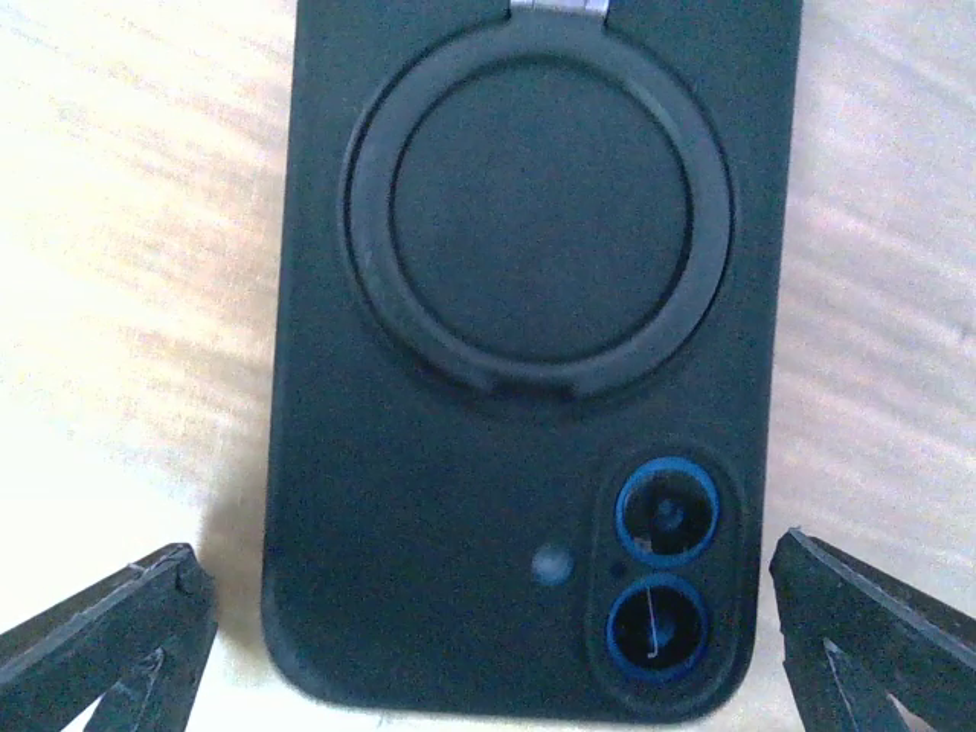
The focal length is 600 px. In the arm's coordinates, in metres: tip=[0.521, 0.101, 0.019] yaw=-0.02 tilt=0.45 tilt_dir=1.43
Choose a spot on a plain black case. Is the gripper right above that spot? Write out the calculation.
Plain black case: pixel (418, 488)
Going straight down, the gripper lands at: (493, 573)
Error right in the picture ≈ -0.011 m
Error up in the picture ≈ 0.015 m
Picture right, in the arm's axes = (cos(yaw), sin(yaw)) = (cos(-0.02), sin(-0.02)) = (1.000, -0.020)
Picture up, in the arm's axes = (-sin(yaw), cos(yaw)) = (0.020, 1.000)
Move = error right × picture right + error up × picture up = -0.011 × (1.000, -0.020) + 0.015 × (0.020, 1.000) = (-0.011, 0.015) m
Target = tip + move = (0.521, 0.101) + (-0.011, 0.015) = (0.510, 0.116) m
Distance to move = √((-0.011)² + 0.015²) = 0.019 m
Lined up (within 0.02 m)? 0.019 < 0.02, so yes
